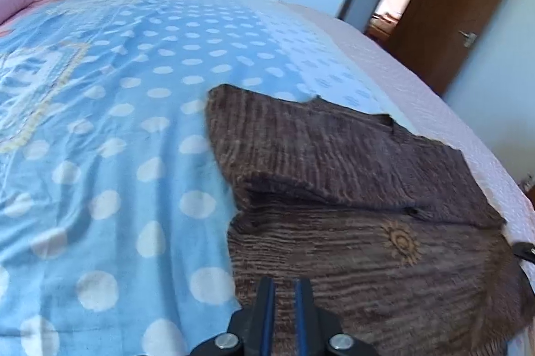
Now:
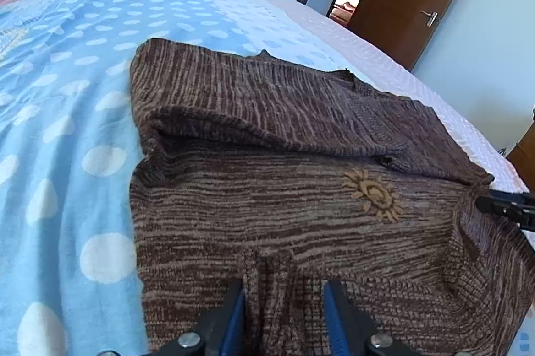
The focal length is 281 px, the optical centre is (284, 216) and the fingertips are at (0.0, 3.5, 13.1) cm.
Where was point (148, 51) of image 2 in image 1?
[221, 98]
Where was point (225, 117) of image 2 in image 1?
[297, 182]
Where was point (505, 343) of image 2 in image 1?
out of view
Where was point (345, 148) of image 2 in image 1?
[383, 202]
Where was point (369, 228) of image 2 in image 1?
[394, 271]
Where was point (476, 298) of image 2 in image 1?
[469, 327]
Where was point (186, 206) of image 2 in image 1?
[269, 251]
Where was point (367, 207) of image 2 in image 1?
[394, 254]
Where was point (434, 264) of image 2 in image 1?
[440, 299]
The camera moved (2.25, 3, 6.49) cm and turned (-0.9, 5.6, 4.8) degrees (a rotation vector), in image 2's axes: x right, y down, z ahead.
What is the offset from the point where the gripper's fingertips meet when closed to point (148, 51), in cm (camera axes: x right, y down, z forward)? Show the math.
In image 1: (221, 98)
Lens distortion: too large to triangulate
Depth: about 21.5 cm
Right of the camera: about -13.2 cm
Down from the camera: about -16.1 cm
Offset = (right, down, depth) - fingertips = (-13.2, -16.1, 21.5) - (0.0, 3.5, 13.1) = (-13.2, -19.6, 8.4) cm
Would closing now pinch that exact spot? no
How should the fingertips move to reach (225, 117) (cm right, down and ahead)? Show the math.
In image 1: (297, 182)
Lens distortion: too large to triangulate
Depth: about 16.4 cm
Right of the camera: about -3.7 cm
Down from the camera: about -6.2 cm
Offset = (right, down, depth) - fingertips = (-3.7, -6.2, 16.4) - (0.0, 3.5, 13.1) = (-3.7, -9.7, 3.3) cm
Would closing now pinch that exact spot? no
